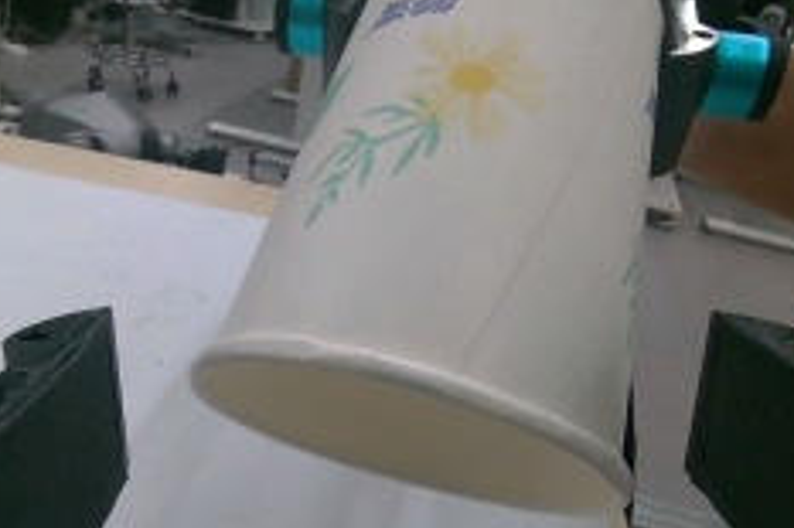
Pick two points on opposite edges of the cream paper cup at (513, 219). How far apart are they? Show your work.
Physical size ≈ 5.1 cm
Opposite edges: (282, 203), (639, 228)
Apparent size = √((639 - 282)² + (228 - 203)²) = 358 px
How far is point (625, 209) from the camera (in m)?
0.104
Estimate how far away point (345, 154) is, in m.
0.102
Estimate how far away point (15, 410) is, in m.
0.075
